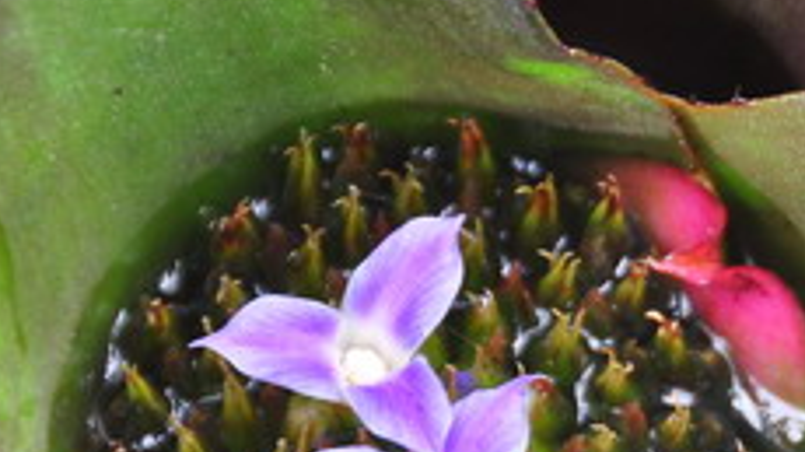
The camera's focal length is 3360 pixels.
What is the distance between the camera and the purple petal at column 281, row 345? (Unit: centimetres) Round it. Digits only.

27

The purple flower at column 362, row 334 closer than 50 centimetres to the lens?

Yes.

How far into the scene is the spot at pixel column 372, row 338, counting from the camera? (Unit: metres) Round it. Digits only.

0.27

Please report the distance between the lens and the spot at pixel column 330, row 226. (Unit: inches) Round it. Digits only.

12

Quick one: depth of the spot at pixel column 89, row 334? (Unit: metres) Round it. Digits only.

0.29

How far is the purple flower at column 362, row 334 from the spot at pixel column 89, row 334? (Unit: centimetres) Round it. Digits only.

3

